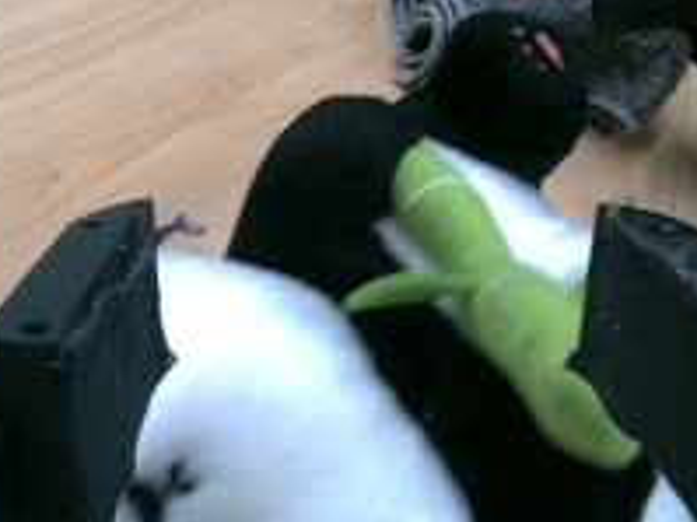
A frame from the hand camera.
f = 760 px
<question>Estimate, in the real 3D scene, the distance from the surface at x=12, y=211 to the surface at x=250, y=124.</question>
<answer>115 mm</answer>
<question>So is the surface at x=611, y=57 further from the camera than 600 mm, would you say? Reply YES or NO.</question>
<answer>NO</answer>
<question>What distance separates the surface at x=611, y=57 from the surface at x=621, y=47?</question>
<answer>10 mm</answer>
<question>Does the camera see the surface at x=12, y=211 from a shorter distance than the surface at x=250, y=124? Reply YES or NO.</question>
<answer>YES</answer>
